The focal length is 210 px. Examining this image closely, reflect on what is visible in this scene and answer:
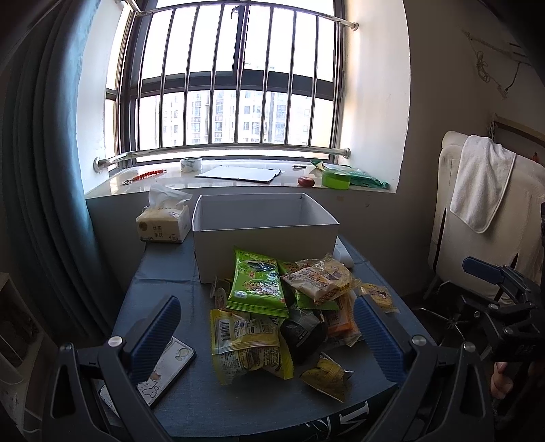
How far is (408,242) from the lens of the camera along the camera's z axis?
0.869 meters

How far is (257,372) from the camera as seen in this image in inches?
9.75

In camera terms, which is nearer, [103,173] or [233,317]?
[233,317]

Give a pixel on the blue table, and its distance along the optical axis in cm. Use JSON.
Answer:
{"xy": [164, 269], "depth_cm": 42.6}

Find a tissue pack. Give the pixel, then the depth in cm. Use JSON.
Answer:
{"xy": [164, 223], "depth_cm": 49.3}

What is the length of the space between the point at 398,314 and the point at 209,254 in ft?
1.279

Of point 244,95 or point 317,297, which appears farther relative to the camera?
point 244,95

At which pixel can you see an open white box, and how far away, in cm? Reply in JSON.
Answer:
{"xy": [266, 248], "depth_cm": 39.3}

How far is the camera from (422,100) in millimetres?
534

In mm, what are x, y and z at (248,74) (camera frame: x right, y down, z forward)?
(-98, -800, 807)

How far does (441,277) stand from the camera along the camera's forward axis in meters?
0.698

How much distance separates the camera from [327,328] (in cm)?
27.7

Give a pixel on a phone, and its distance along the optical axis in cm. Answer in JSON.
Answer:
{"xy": [164, 371], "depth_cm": 21.6}

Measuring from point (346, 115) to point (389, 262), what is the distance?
84.7cm

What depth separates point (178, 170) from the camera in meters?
0.799

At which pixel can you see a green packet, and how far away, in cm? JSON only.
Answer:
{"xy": [257, 284], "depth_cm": 28.0}

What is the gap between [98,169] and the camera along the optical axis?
629mm

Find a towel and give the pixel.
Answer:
[480, 184]

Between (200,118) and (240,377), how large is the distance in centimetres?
102.7

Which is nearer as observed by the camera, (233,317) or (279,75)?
(233,317)

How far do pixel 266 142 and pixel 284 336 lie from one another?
927 millimetres

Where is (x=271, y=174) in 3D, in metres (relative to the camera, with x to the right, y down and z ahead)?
(0.013, -0.223, 0.745)

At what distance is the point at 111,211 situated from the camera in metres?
0.540
